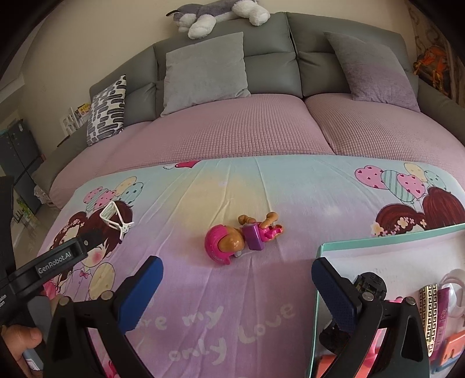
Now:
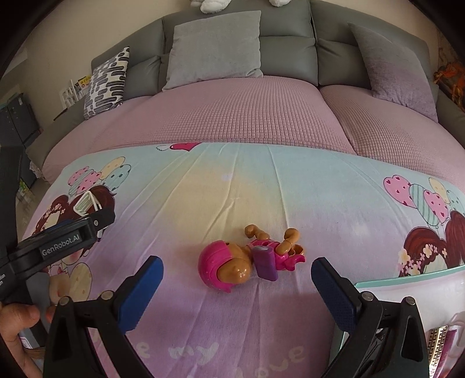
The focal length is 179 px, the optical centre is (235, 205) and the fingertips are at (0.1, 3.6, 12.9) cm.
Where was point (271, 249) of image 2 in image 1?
[255, 224]
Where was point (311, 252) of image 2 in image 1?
[292, 231]
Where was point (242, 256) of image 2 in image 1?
[236, 232]
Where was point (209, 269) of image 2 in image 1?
[212, 243]
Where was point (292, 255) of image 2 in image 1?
[272, 229]
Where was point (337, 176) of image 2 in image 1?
[312, 173]
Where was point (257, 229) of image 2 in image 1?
[247, 217]
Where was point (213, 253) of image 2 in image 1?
[214, 232]
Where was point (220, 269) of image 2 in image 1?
[220, 241]
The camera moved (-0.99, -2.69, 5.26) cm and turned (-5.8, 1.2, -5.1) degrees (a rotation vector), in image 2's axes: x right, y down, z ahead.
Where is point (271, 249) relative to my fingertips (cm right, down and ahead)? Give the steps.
Match in image 1: (255, 224)
Lens distortion: small
With the camera's turn undone = (255, 224) rotated by (5.8, -1.2, 5.1) degrees = (250, 207)
Disparity in y = 207 − 249 = -42 px
Pixels from centre = 207 − 205 = 2 px
Depth = (focal length × move down − pixels from centre × move ahead) ÷ disparity = (179 × (-2.69) − 2 × 5.26) ÷ (-42) = (-481.51 − 10.52) ÷ (-42) = -492.03 ÷ (-42) = 11.7 cm
Right of the camera = (x − centre x) × depth ÷ focal length = (271 − 235) × 11.7 ÷ 179 = 2.4 cm
Down from the camera = (y − centre y) × depth ÷ focal length = (249 − 205) × 11.7 ÷ 179 = 2.9 cm
From the fingertips = (right, down, depth) − fingertips = (2.4, 2.9, 11.7) − (0.1, 3.6, 12.9) = (2.3, -0.7, -1.2) cm
If I closed now, would that point be between the fingertips? maybe
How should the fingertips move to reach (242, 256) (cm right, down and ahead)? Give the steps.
Match in image 1: (236, 232)
Lens distortion: small
With the camera's turn undone = (236, 232) rotated by (5.8, -1.2, 5.1) degrees = (231, 214)
Disparity in y = 214 − 256 = -42 px
Pixels from centre = 214 − 205 = 9 px
Depth = (focal length × move down − pixels from centre × move ahead) ÷ disparity = (179 × (-2.69) − 9 × 5.26) ÷ (-42) = (-481.51 − 47.34) ÷ (-42) = -528.85 ÷ (-42) = 12.6 cm
Right of the camera = (x − centre x) × depth ÷ focal length = (242 − 235) × 12.6 ÷ 179 = 0.5 cm
Down from the camera = (y − centre y) × depth ÷ focal length = (256 − 205) × 12.6 ÷ 179 = 3.6 cm
From the fingertips = (right, down, depth) − fingertips = (0.5, 3.6, 12.6) − (0.1, 3.6, 12.9) = (0.4, 0.0, -0.3) cm
If I closed now, would that point be between the fingertips? yes
